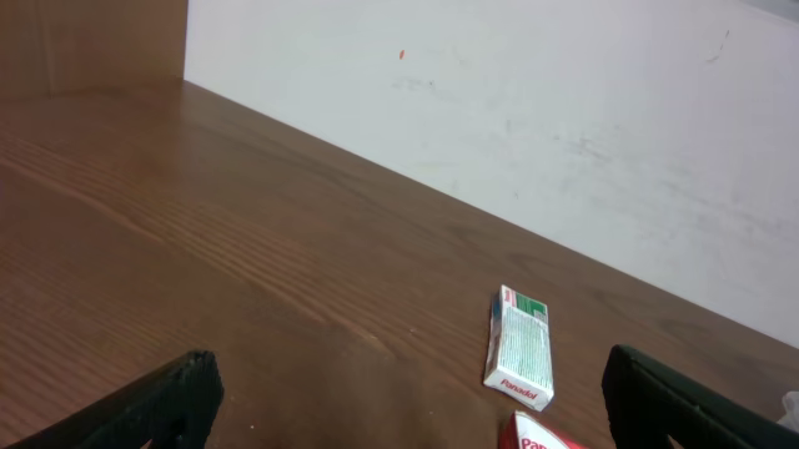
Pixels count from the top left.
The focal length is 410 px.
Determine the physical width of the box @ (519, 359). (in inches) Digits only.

2.0

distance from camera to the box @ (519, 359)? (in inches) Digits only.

12.8

